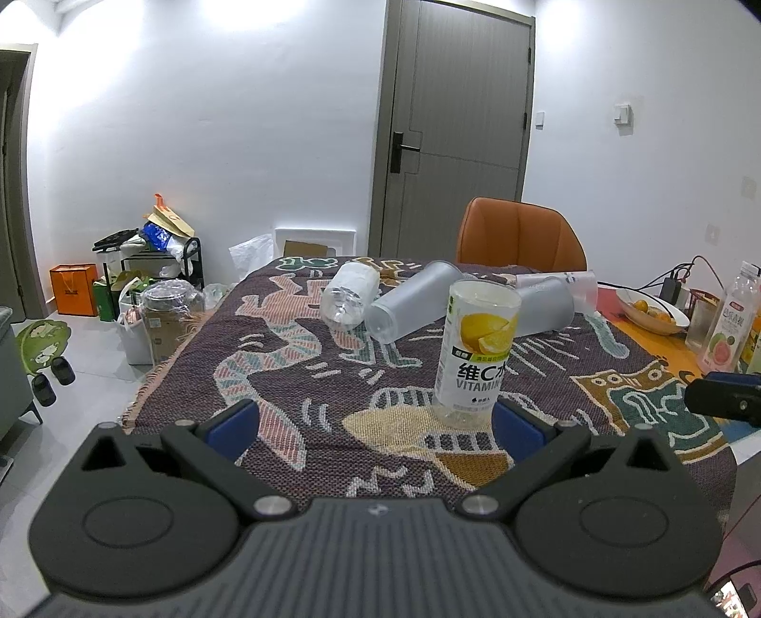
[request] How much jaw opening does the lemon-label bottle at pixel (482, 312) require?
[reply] About 5.6 centimeters, judging by the image.
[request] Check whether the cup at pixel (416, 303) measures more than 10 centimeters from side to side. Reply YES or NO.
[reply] NO
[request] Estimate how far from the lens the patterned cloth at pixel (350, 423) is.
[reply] Close to 30.8 centimeters.
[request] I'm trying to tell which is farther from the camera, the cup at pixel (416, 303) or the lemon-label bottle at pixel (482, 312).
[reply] The cup is further.
